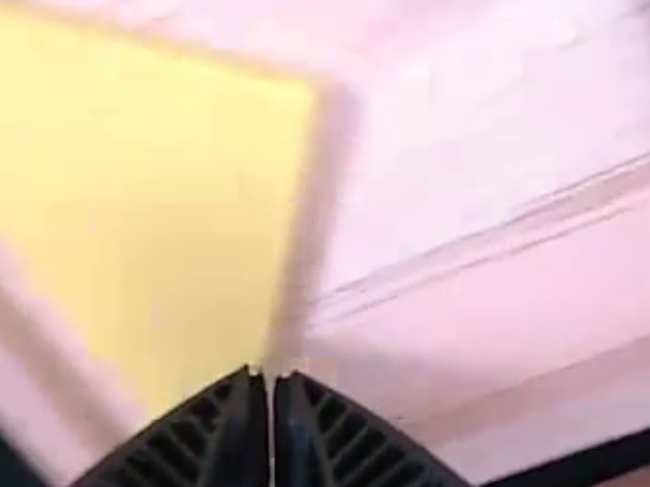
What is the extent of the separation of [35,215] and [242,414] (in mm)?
41

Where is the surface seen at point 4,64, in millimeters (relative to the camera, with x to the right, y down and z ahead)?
(-41, -23, 115)

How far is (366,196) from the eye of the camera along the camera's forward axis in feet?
0.408

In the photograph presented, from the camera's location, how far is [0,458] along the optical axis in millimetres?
148

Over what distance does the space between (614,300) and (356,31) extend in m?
0.055

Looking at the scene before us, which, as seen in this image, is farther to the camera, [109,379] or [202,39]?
[109,379]

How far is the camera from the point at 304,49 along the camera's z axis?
0.115 meters

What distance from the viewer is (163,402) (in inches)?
5.50

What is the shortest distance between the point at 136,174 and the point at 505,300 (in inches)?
2.24

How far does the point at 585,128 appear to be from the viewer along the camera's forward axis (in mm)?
119

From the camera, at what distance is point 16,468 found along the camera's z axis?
149 millimetres

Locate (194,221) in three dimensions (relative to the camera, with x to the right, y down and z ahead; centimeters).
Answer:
(-1.9, -0.3, 12.5)

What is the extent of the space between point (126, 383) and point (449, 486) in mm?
59

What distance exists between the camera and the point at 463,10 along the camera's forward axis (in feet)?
0.368

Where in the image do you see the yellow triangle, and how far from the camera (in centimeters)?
[88, 201], 12.4 centimeters

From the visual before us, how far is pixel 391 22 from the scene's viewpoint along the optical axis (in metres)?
0.113
